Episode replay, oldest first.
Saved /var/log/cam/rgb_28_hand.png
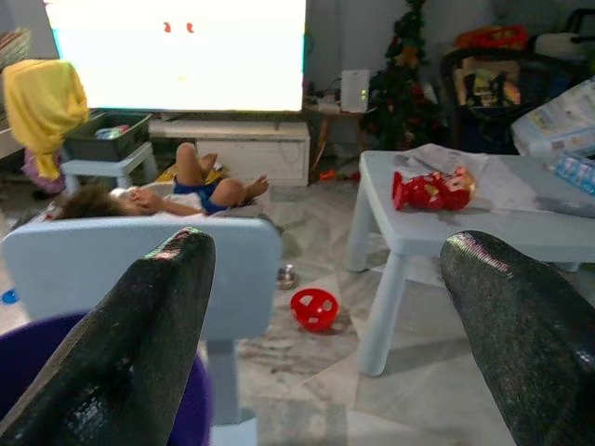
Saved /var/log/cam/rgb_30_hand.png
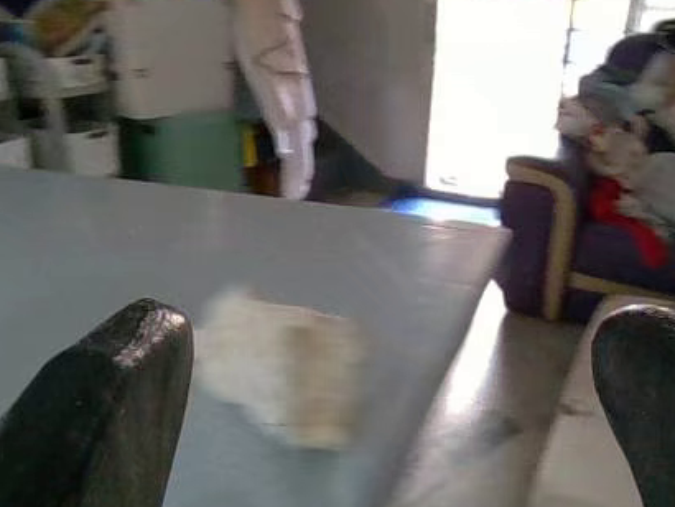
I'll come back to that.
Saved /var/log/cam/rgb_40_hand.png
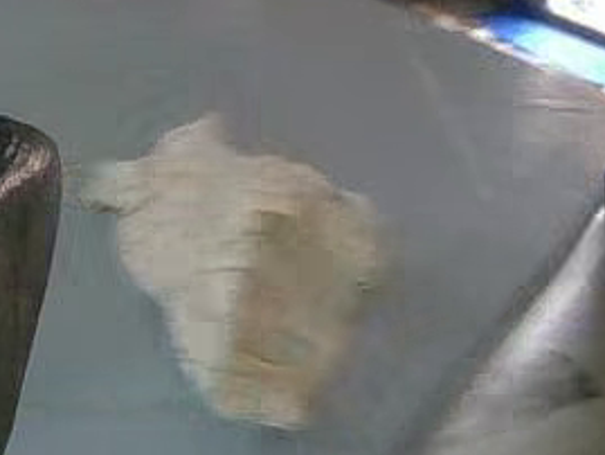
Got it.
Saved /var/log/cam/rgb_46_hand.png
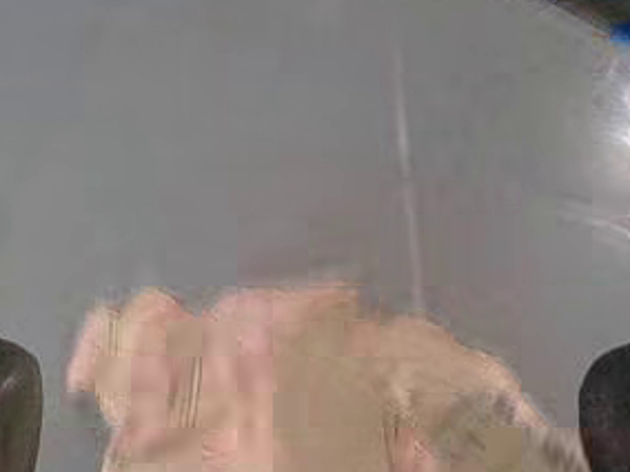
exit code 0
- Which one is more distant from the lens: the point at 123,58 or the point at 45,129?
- the point at 123,58
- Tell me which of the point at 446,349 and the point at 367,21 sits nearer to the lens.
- the point at 446,349
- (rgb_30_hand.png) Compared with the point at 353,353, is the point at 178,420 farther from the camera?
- no
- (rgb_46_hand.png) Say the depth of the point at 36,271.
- about 18.9 centimeters
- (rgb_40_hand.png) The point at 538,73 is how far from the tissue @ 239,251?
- about 38.4 centimeters
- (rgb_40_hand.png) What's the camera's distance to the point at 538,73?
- about 59.8 centimeters
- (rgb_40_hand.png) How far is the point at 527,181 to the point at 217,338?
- about 22.3 centimeters
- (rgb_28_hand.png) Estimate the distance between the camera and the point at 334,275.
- about 135.6 centimeters
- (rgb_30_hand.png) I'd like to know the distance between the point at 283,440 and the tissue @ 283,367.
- about 4.4 centimeters
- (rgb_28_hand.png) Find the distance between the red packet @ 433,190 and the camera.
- about 84.9 centimeters
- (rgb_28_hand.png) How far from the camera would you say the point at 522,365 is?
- about 6.9 centimeters
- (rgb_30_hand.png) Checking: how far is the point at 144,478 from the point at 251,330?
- about 31.8 centimeters
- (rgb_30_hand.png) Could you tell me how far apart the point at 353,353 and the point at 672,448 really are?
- about 33.3 centimeters
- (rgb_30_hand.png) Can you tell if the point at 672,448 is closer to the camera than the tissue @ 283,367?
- yes
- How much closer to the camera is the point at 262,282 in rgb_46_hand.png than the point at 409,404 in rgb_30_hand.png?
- 15.0 centimeters
